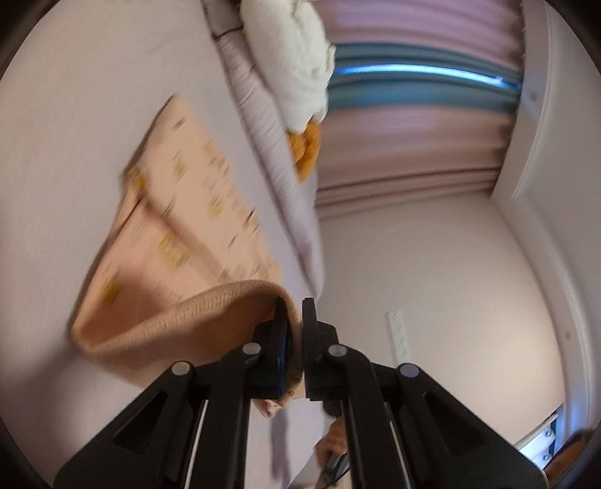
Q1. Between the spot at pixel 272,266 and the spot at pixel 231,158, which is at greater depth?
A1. spot at pixel 272,266

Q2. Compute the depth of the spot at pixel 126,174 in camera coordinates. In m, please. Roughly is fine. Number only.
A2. 0.12

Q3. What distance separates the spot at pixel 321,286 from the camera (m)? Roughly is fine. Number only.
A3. 1.00

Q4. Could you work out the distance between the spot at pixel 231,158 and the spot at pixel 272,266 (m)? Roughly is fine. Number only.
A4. 0.21

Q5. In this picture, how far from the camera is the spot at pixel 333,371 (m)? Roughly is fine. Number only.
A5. 0.07

